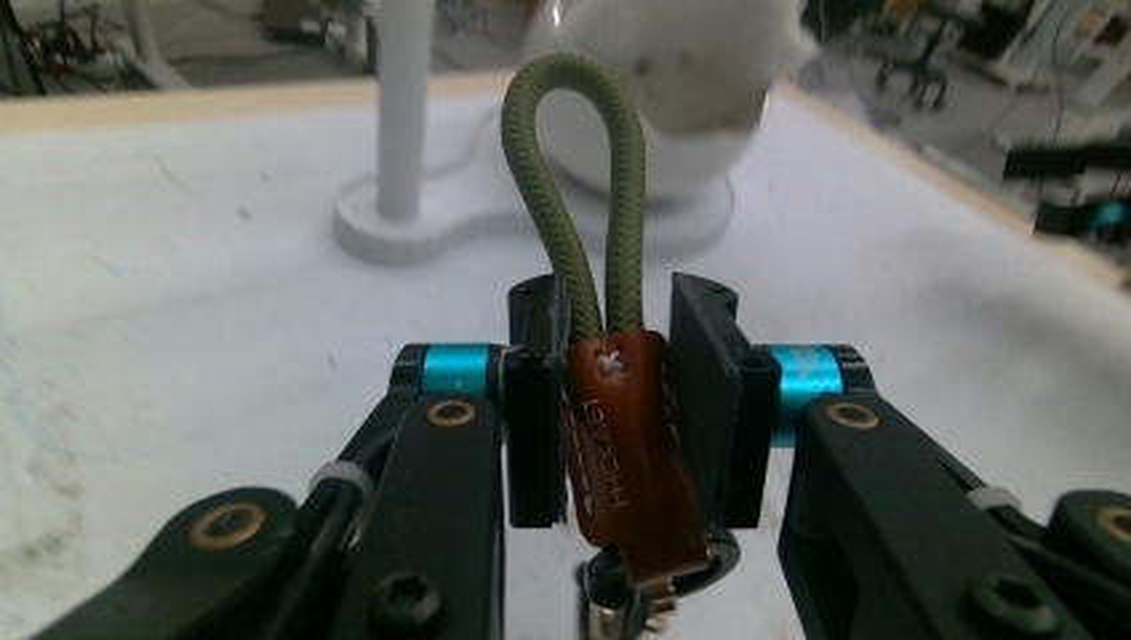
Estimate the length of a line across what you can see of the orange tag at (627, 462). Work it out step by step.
Actual size ≈ 4.1 cm
Edges: (604, 339), (651, 582)
Size in the image = √((651 − 604)² + (582 − 339)²) = 248 px
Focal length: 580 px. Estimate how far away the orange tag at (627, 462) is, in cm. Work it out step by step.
Distance from the camera = focal length × actual size ÷ size in the image = 580 × 4.1 ÷ 248 = 9.6 cm
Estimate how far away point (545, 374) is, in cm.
8.3
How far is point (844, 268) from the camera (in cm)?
36.6
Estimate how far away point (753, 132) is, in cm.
30.1
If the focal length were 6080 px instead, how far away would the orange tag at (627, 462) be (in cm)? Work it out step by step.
Distance from the camera = focal length × actual size ÷ size in the image = 6080 × 4.1 ÷ 248 = 100.5 cm
